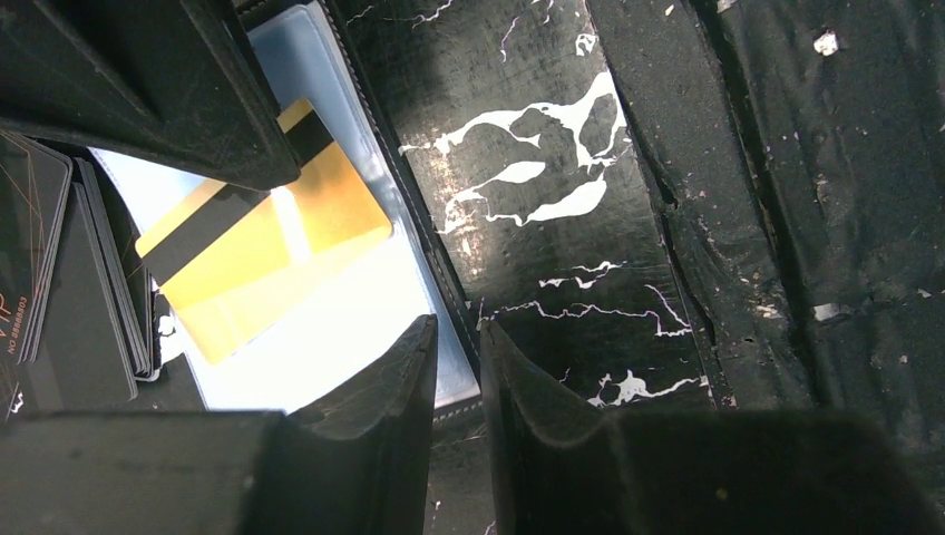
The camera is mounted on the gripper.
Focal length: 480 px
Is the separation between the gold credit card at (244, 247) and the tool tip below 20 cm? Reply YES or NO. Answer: YES
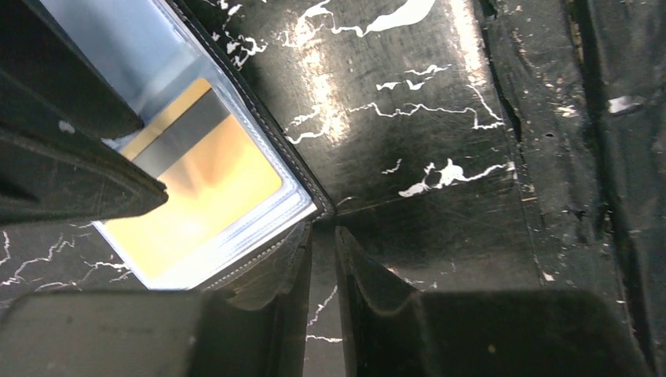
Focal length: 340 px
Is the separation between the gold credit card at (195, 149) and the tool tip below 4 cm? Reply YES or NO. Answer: NO
